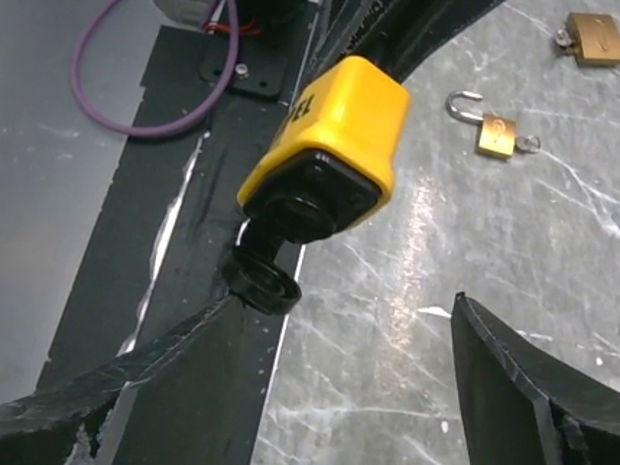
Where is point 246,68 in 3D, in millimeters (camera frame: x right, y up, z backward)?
(-53, 139, -491)

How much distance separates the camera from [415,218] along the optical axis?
472 mm

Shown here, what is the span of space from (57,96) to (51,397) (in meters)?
0.451

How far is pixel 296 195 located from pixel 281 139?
0.055 ft

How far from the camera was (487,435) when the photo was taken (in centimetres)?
10.0

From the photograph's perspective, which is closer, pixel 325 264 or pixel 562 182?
pixel 325 264

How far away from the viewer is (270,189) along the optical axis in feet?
0.478

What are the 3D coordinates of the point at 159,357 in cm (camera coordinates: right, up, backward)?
(-2.6, -2.2, -10.3)

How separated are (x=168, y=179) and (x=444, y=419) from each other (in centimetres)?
28.4

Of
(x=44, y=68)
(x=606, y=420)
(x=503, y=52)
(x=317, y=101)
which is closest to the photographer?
(x=606, y=420)

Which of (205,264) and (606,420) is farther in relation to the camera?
(205,264)

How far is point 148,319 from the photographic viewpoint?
426mm

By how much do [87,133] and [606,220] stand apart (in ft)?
1.469

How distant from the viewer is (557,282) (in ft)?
1.512

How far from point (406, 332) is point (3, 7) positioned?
436 millimetres

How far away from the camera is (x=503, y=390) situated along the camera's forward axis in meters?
0.087

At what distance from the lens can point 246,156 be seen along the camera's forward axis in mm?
479

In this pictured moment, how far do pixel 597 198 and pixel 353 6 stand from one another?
1.333 ft

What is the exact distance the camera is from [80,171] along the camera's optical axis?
18.21 inches

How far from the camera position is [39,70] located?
491mm

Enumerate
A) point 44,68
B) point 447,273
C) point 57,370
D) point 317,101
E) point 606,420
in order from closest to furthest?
point 606,420, point 317,101, point 57,370, point 447,273, point 44,68

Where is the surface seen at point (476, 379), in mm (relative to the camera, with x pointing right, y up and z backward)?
(33, -29, -110)
